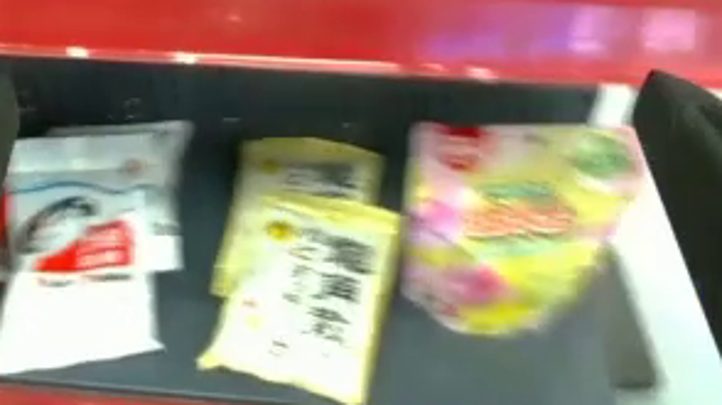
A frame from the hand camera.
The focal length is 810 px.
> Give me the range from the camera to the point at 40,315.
Depth: 66.5 centimetres.
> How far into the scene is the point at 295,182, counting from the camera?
78.8 centimetres from the camera.
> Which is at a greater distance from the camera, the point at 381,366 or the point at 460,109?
The point at 460,109 is the more distant one.
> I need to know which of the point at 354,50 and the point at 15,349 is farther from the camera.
The point at 15,349 sits farther back.
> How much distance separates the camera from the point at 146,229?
Looks like 71.1 centimetres.
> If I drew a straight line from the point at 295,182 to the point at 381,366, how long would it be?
The distance is about 19.6 centimetres.
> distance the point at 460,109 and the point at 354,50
I get 48.6 centimetres.
